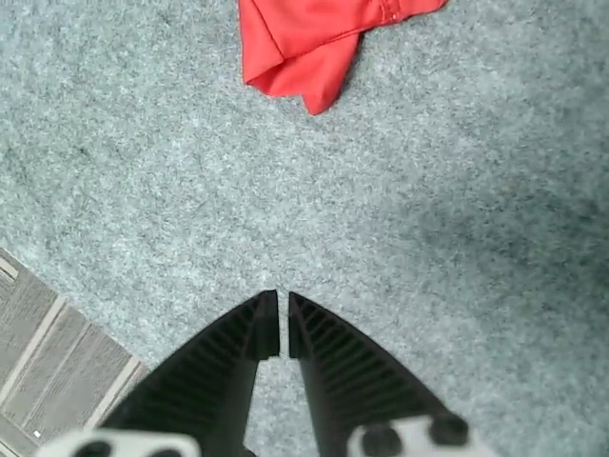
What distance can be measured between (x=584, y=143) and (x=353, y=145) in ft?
0.33

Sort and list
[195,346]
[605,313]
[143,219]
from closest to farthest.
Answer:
1. [195,346]
2. [605,313]
3. [143,219]

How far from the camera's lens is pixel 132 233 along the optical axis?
233 millimetres

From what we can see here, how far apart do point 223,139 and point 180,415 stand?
158 mm

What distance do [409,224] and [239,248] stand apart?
0.09 metres

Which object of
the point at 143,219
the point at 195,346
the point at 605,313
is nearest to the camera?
the point at 195,346

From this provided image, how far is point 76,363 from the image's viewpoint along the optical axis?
94.7 centimetres

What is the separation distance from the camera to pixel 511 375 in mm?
204

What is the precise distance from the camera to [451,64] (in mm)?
193

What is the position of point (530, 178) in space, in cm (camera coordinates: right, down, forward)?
(10.2, -2.3, 19.3)

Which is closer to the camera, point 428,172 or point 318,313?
point 318,313

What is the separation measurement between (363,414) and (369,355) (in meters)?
0.02

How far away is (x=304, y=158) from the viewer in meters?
0.21

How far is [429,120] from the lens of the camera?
19.8 cm

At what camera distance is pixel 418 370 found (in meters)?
0.21

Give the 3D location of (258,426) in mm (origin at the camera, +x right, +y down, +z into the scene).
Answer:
(-24, 107, 234)

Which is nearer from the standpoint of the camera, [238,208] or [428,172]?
[428,172]

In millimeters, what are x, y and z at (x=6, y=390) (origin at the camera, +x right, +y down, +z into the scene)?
(-700, 381, 1010)

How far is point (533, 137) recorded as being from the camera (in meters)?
0.19

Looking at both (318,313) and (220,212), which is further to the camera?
(220,212)

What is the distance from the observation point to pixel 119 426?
0.08 m

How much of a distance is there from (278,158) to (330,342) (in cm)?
12.4

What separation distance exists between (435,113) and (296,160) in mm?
68
